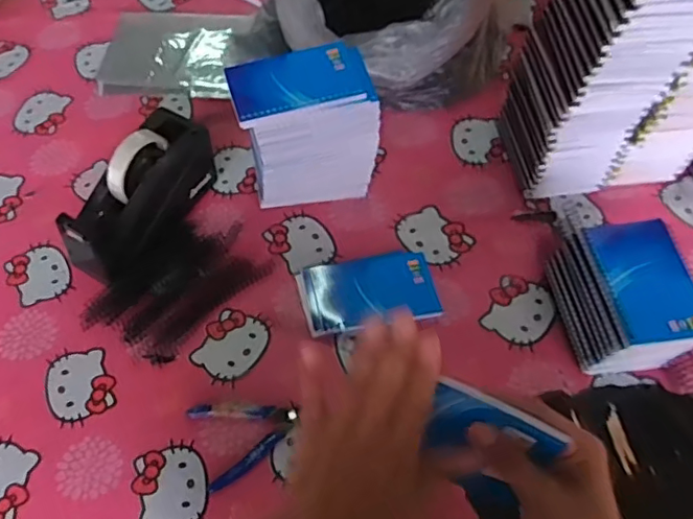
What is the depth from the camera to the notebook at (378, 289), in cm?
65.4
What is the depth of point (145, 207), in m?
0.65
